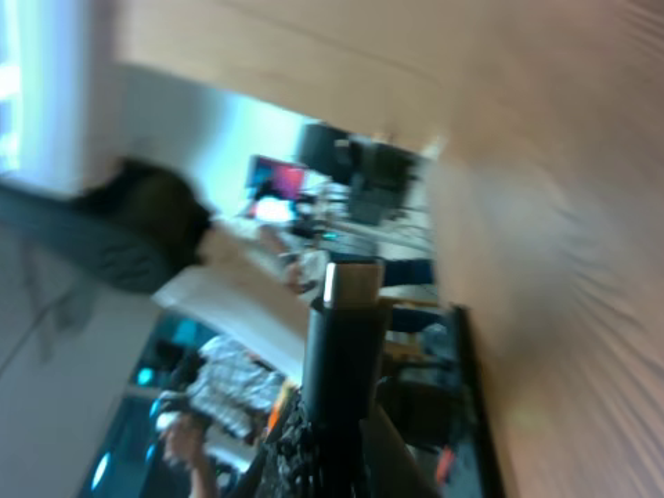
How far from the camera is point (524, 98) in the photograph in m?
0.535

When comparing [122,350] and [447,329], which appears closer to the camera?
[447,329]

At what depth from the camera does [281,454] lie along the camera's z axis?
0.212 ft

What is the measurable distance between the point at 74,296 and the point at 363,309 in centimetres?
495.2

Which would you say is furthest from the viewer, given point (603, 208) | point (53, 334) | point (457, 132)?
point (53, 334)

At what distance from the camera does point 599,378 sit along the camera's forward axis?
32.2 centimetres

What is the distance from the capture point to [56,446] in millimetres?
3823

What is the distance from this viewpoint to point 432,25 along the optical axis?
0.780 metres

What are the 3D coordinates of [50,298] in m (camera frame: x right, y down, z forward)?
(-2.552, 0.446, 4.123)

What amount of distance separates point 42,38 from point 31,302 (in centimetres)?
445.6

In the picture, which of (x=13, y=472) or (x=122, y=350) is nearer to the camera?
(x=13, y=472)

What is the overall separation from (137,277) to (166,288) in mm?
23

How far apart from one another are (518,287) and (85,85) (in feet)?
1.335

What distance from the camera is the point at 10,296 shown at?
12.393 feet

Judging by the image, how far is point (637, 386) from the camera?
11.43 inches

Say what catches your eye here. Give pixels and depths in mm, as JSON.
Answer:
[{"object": "dark narrow connector", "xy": [349, 284], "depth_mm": 77}]

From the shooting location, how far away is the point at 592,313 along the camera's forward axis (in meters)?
0.344

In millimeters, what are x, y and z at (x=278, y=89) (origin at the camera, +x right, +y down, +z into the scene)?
(-102, -310, 872)
